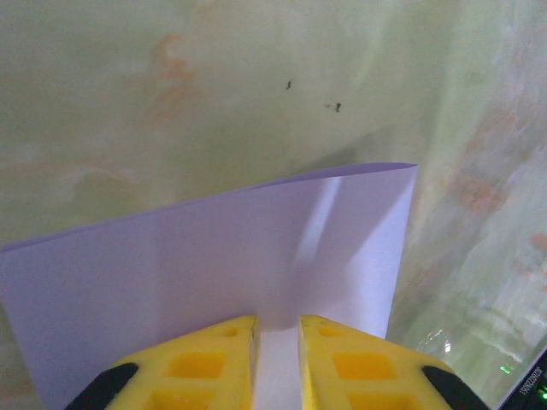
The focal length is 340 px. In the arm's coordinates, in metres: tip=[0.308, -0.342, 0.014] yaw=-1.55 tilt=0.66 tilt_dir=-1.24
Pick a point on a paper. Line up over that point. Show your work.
Paper: pixel (284, 249)
Going straight down, the gripper lands at: (277, 309)
Gap right in the image ≈ -0.002 m
Gap up in the image ≈ 0.021 m
Image right, in the arm's axes = (cos(yaw), sin(yaw)) = (cos(-1.55), sin(-1.55)) = (0.021, -1.000)
Image up, in the arm's axes = (-sin(yaw), cos(yaw)) = (1.000, 0.021)
Move = gap right × image right + gap up × image up = -0.002 × (0.021, -1.000) + 0.021 × (1.000, 0.021) = (0.021, 0.002) m
Goal = tip + move = (0.308, -0.342) + (0.021, 0.002) = (0.329, -0.340) m
Length of the move = √(0.021² + 0.002²) = 0.021 m
Lined up before moving (within 0.02 m)? 0.021 ≥ 0.02, so no
